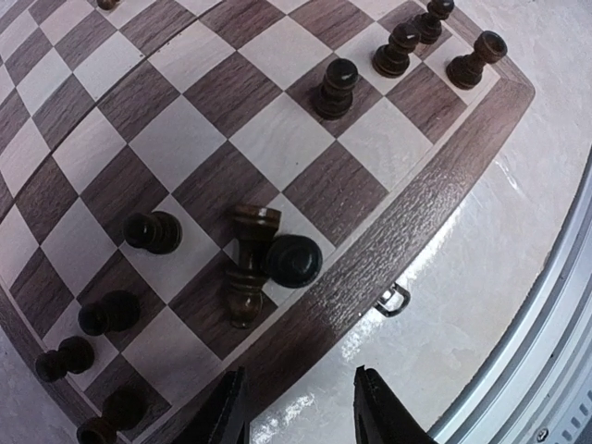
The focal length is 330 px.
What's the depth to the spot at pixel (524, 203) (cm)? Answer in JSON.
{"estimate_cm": 15.5}
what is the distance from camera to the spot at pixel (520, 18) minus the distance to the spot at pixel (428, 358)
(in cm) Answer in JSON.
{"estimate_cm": 3.1}
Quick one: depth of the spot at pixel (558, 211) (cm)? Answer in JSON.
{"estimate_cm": 15.7}
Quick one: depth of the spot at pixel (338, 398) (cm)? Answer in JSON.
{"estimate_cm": 13.8}
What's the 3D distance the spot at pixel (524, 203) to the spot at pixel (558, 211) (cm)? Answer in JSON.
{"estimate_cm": 3.1}
